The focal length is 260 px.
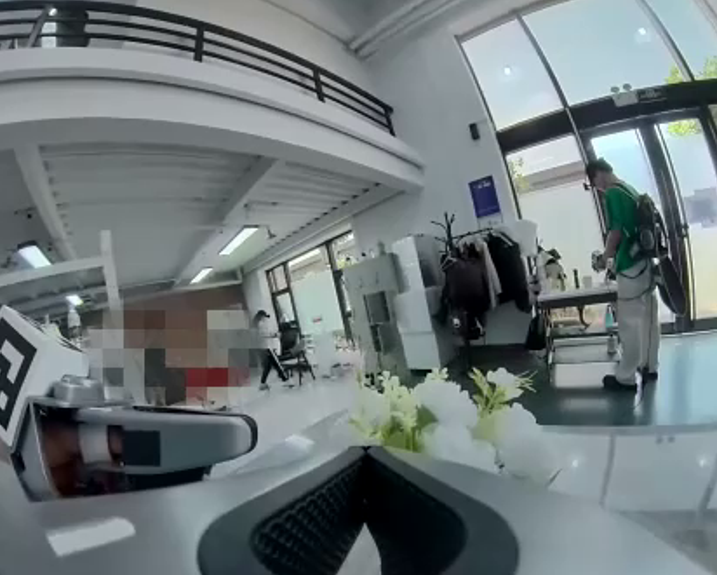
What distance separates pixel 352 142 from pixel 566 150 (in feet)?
8.017

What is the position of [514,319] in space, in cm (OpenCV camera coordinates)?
(176.5, 33.3, 268.7)

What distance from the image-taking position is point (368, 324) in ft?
11.774

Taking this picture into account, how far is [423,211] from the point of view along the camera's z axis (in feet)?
11.298

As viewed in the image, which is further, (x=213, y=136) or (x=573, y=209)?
(x=573, y=209)

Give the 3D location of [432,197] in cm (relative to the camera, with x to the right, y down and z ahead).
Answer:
(95.5, -119.2, 334.1)

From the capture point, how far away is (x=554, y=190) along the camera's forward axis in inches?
102.09

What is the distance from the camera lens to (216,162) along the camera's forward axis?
2.275 m

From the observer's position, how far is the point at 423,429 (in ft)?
0.483

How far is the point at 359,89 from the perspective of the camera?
3.015 m

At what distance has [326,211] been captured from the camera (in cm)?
437.0

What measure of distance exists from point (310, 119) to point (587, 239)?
3.112 metres

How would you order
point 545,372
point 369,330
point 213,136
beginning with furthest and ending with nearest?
point 369,330, point 545,372, point 213,136

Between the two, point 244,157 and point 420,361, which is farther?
point 420,361

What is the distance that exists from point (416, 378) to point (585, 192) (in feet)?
9.808

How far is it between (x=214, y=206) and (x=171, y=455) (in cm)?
361.4

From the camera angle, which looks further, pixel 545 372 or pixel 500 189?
pixel 500 189

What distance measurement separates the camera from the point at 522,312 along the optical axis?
102.59 inches

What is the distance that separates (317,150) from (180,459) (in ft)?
7.879

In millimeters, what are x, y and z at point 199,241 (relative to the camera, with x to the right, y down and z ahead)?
(-2476, -762, 3816)

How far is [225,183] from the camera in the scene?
2.677m

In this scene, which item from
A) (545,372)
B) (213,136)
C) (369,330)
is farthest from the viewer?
(369,330)

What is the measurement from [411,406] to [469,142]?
360.9 centimetres
